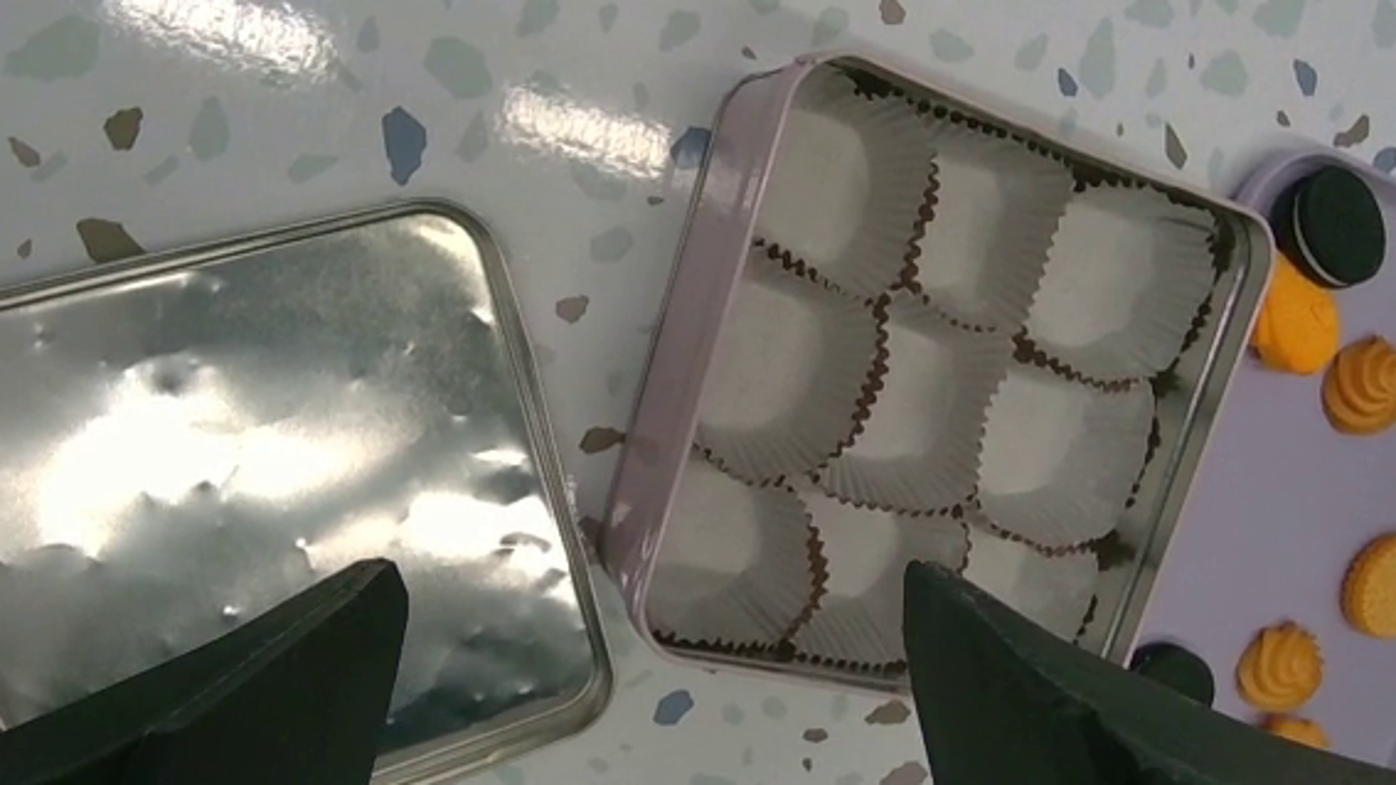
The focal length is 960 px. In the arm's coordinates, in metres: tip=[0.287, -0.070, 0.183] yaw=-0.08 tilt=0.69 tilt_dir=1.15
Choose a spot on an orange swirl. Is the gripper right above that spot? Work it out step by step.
Orange swirl: pixel (1367, 390)
Where the gripper would land: (528, 398)
Offset right in the image ≈ 0.344 m
Offset up in the image ≈ -0.008 m
Image right, in the arm's axes = (cos(yaw), sin(yaw)) = (cos(-0.08), sin(-0.08)) = (0.997, -0.080)
Image up, in the arm's axes = (-sin(yaw), cos(yaw)) = (0.080, 0.997)
Move = offset right · image right + offset up · image up = 0.344 · (0.997, -0.080) + (-0.008) · (0.080, 0.997) = (0.342, -0.035) m
Target = tip + move = (0.287, -0.070) + (0.342, -0.035) = (0.629, -0.105) m
Distance to move = √(0.342² + (-0.035)²) = 0.344 m
Lined up (within 0.02 m)? 0.344 ≥ 0.02, so no
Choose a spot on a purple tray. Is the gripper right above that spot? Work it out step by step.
Purple tray: pixel (1291, 498)
Where the gripper would land: (528, 398)
Offset right in the image ≈ 0.324 m
Offset up in the image ≈ -0.056 m
Image right, in the arm's axes = (cos(yaw), sin(yaw)) = (cos(-0.08), sin(-0.08)) = (0.997, -0.080)
Image up, in the arm's axes = (-sin(yaw), cos(yaw)) = (0.080, 0.997)
Move = offset right · image right + offset up · image up = 0.324 · (0.997, -0.080) + (-0.056) · (0.080, 0.997) = (0.319, -0.082) m
Target = tip + move = (0.287, -0.070) + (0.319, -0.082) = (0.606, -0.152) m
Distance to move = √(0.319² + (-0.082)²) = 0.329 m
Lined up (within 0.02 m)? 0.329 ≥ 0.02, so no
